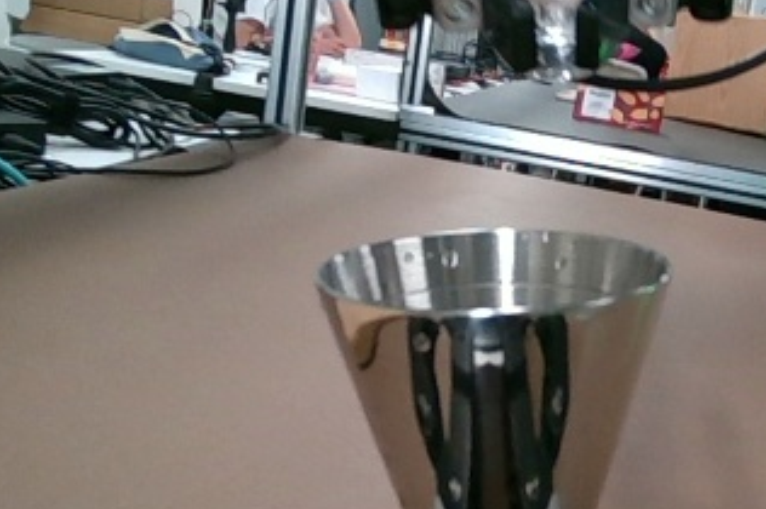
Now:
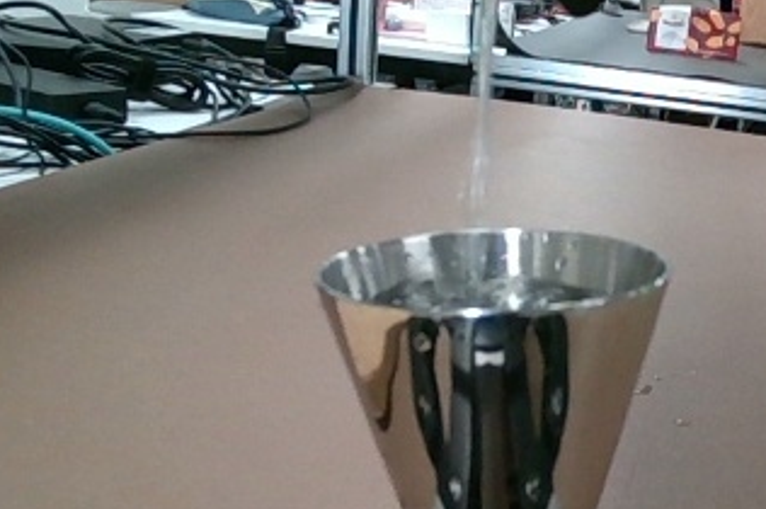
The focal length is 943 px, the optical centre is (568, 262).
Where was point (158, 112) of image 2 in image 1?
[78, 148]
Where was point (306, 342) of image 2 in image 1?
[215, 374]
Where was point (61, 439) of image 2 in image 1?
out of view
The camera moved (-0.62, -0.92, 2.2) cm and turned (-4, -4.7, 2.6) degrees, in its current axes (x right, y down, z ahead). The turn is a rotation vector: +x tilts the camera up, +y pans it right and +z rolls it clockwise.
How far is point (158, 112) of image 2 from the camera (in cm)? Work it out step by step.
In image 1: (78, 148)
Lens distortion: small
With the camera's turn undone = (78, 148) rotated by (4, 4.7, -2.6) degrees = (162, 106)
Parallax in y = 106 - 112 = -6 px, too small to triangulate
Estimated depth ~ 94.2 cm
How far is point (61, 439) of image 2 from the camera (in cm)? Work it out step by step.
In image 1: out of view, so can't triangulate
Estimated depth ~ 34.1 cm
